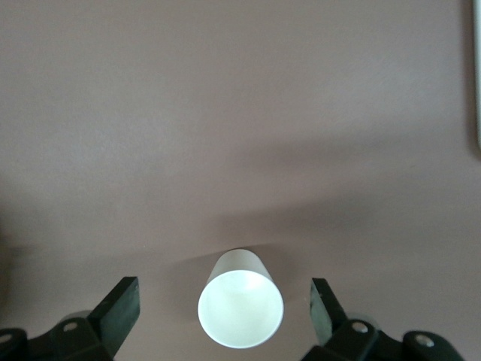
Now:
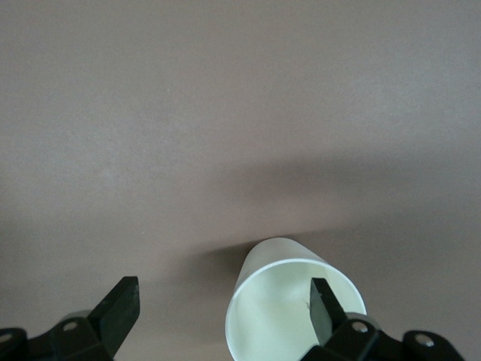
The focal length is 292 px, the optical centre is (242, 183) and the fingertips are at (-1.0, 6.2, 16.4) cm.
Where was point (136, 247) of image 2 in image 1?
[139, 256]
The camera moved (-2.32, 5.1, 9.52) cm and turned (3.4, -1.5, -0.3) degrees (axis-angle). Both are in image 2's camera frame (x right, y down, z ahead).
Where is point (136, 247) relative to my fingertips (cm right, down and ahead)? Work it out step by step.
Match in image 1: (139, 256)
Lens distortion: small
Corrected for the turn = (139, 256) rotated by (-3.4, 1.5, 0.3) degrees = (145, 273)
Disparity in y = 273 − 247 = 26 px
Pixels from centre = 273 − 183 = 90 px
Depth = (focal length × move down − pixels from centre × move ahead) / disparity = (292 × 5.1 − 90 × 9.52) / 26 = (1489.2 − 856.8) / 26 = 632.4 / 26 = 24.3 cm
Right of the camera = (x − centre x) × depth / focal length = (136 − 242) × 24.3 / 292 = -8.8 cm
Down from the camera = (y − centre y) × depth / focal length = (247 − 183) × 24.3 / 292 = 5.3 cm
Offset = (right, down, depth) − fingertips = (-8.8, 5.3, 24.3) − (-1.0, 6.2, 16.4) = (-7.8, -0.9, 7.9) cm
Between the fingers? no
